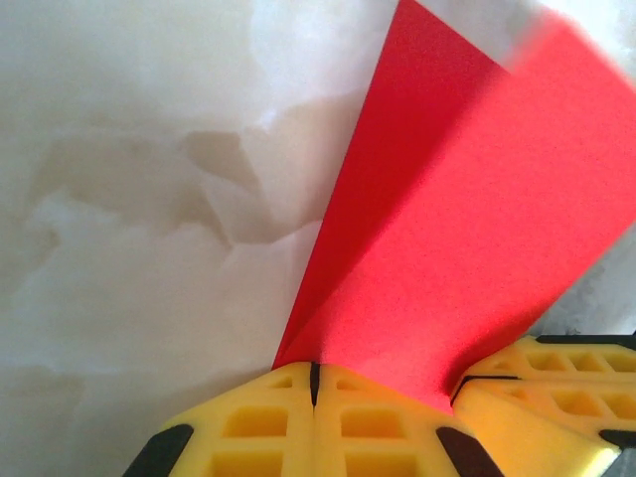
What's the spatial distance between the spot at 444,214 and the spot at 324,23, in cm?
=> 4.9 centimetres.
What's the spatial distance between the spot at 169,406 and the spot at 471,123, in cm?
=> 8.6 centimetres.
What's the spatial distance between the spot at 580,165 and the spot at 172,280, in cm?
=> 10.8 centimetres.
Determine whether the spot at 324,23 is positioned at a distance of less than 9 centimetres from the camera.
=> Yes.
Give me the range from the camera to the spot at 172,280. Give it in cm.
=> 6.8 centimetres.
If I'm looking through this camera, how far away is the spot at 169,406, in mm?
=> 77 millimetres.
